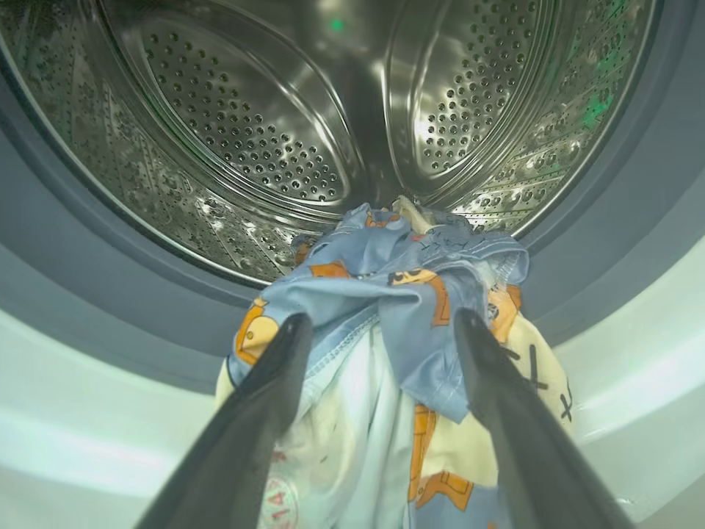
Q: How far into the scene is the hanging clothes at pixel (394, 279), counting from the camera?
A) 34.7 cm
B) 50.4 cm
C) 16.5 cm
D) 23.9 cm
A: C) 16.5 cm
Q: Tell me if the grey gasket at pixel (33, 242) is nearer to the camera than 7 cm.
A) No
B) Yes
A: A) No
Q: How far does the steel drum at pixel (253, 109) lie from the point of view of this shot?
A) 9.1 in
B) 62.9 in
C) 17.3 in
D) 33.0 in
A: C) 17.3 in
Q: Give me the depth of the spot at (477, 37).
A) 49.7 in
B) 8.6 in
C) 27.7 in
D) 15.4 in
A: D) 15.4 in
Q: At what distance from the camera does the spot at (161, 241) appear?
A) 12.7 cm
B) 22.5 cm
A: B) 22.5 cm
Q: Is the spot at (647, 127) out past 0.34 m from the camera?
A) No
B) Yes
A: A) No
